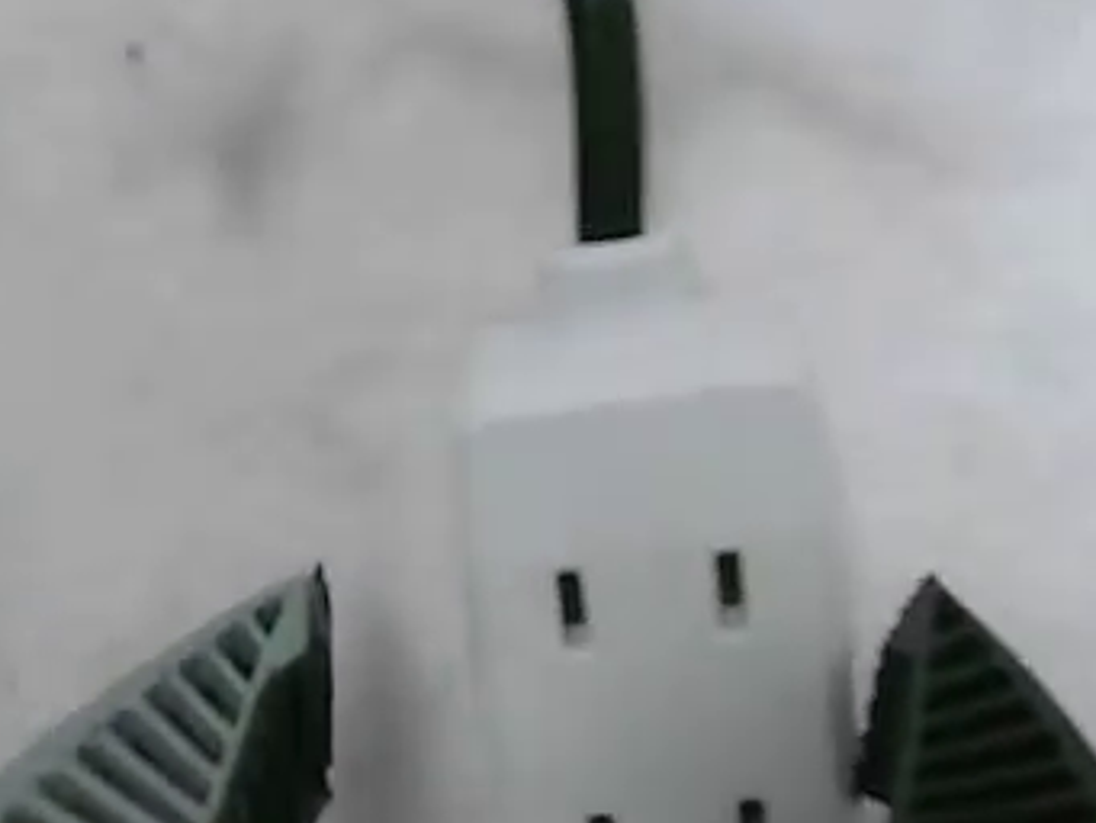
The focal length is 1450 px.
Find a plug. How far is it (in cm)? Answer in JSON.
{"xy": [657, 567], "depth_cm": 11.3}
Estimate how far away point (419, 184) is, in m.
0.119
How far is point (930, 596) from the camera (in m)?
0.120
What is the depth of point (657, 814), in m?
0.118
